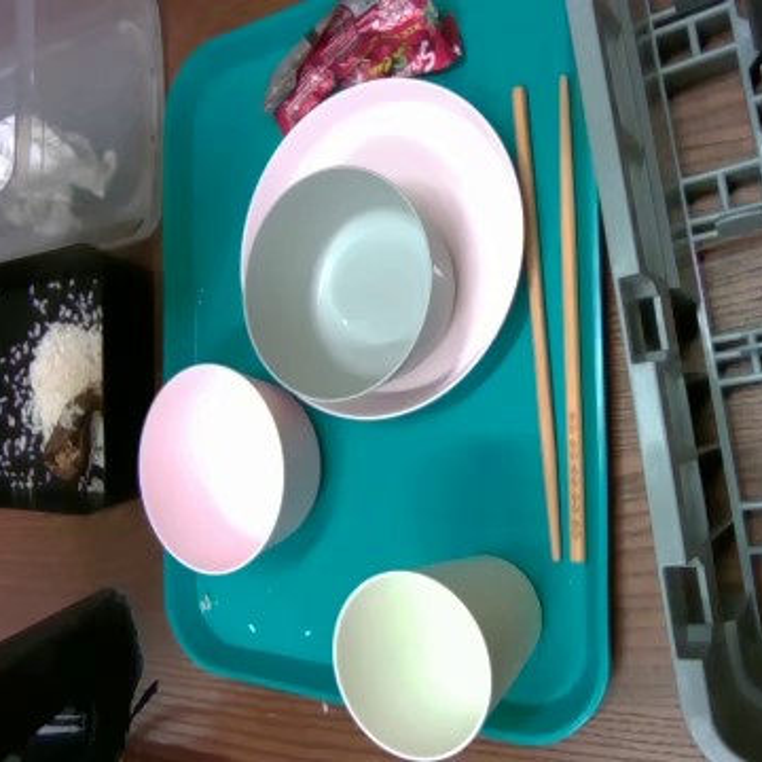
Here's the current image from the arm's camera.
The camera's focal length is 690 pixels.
If I'm the end effector, what's the offset to the red wrapper from my fingertips?
=> 4.7 cm to the left / 8.4 cm up / 33.8 cm forward.
How far forward along the approach axis does the pale plate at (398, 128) sit relative to the gripper's fingertips?
=> 32.7 cm.
From the wrist camera view, how far is the deeper bowl at (348, 274) from the fingertips?
=> 32.2 cm.
